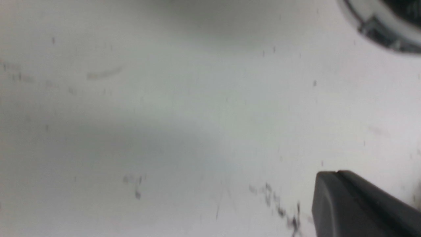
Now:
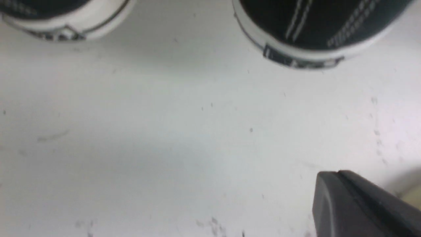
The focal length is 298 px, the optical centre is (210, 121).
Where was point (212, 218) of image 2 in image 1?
[266, 183]
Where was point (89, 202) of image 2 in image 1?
[138, 158]
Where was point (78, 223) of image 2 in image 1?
[126, 180]
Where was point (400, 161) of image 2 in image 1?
out of view
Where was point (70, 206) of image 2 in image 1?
[119, 161]
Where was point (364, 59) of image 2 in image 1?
out of view
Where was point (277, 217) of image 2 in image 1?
hidden
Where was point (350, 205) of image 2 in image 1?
on the gripper
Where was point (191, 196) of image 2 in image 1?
[246, 160]
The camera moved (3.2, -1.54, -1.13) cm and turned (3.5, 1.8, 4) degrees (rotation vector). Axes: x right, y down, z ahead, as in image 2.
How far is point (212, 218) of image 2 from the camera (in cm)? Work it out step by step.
In image 1: (266, 183)
Lens distortion: small
With the camera's turn undone = (266, 183) rotated by (-3.5, -1.8, -4) degrees = (262, 198)
Shift in x = 262 - 212 = 50 px
Pixels from centre = 262 - 210 = 52 px
Depth = (focal length * move right - pixels from centre * move ahead) / shift = (298 * 3.2 - 52 * (-1.13)) / 50 = (953.6 - (-58.76)) / 50 = 1012.36 / 50 = 20.2 cm
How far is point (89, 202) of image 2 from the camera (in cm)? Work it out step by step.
In image 1: (138, 158)
Lens distortion: small
With the camera's turn undone = (138, 158) rotated by (-3.5, -1.8, -4) degrees = (131, 182)
Shift in x = 131 - 89 = 42 px
Pixels from centre = 131 - 210 = -79 px
Depth = (focal length * move right - pixels from centre * move ahead) / shift = (298 * 3.2 - (-79) * (-1.13)) / 42 = (953.6 - 89.27) / 42 = 864.33 / 42 = 20.6 cm
